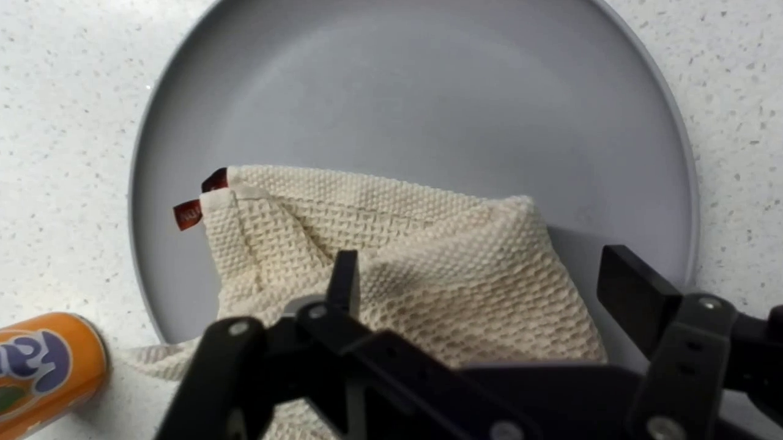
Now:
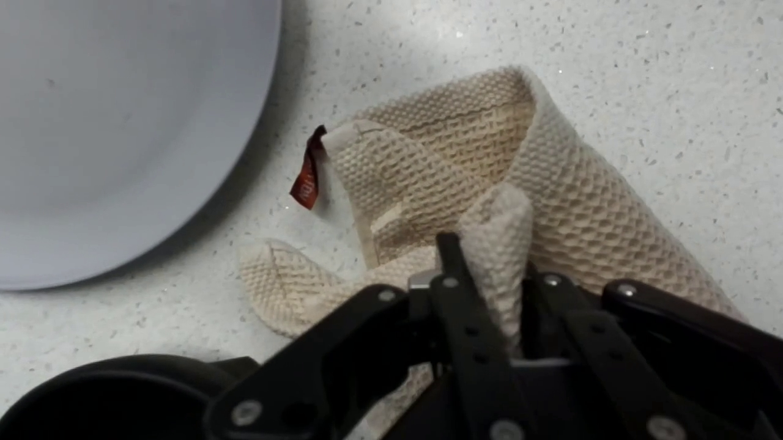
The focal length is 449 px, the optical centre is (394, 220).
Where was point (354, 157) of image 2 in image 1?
moved
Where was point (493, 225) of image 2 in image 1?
moved
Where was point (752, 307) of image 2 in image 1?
out of view
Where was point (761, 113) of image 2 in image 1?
out of view
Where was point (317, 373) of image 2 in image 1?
on the gripper
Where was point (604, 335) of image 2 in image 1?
on the gripper
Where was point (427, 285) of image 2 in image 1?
on the gripper
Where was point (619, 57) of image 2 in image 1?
out of view
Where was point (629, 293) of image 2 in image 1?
on the gripper
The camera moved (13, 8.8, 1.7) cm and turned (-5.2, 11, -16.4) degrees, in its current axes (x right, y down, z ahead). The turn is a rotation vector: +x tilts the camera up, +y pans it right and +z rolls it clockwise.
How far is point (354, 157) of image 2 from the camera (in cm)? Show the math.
Same point in image 1: it moved, so can't triangulate
Depth ≈ 17.4 cm
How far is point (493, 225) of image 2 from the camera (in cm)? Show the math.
Same point in image 1: it moved, so can't triangulate
Depth ≈ 14.0 cm
